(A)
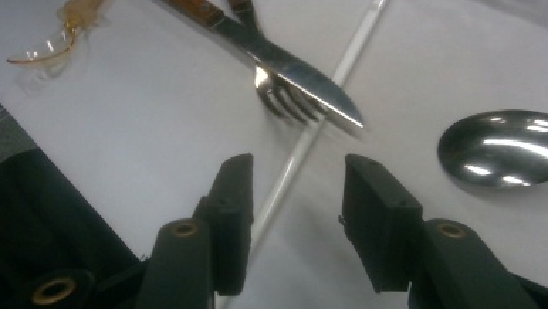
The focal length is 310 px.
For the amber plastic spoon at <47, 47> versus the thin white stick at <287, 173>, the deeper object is the amber plastic spoon.
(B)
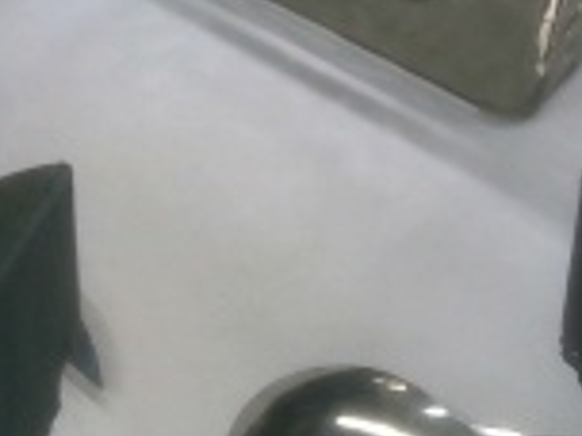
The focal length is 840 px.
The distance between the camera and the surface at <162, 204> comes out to 242 millimetres.
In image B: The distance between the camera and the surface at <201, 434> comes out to 199 millimetres.
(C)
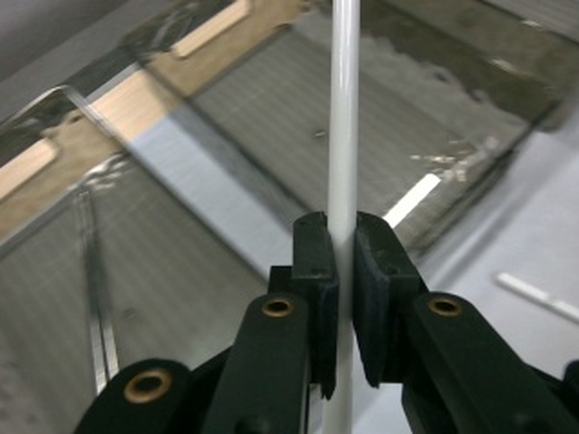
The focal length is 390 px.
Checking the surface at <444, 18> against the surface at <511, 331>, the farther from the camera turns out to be the surface at <444, 18>.
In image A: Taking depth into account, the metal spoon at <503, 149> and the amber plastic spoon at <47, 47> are 256 millimetres apart.
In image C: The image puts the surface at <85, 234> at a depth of 308 millimetres.
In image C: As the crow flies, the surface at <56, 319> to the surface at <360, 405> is 214 millimetres.
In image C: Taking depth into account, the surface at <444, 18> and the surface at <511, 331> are 227 millimetres apart.
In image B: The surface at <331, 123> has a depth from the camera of 260 millimetres.
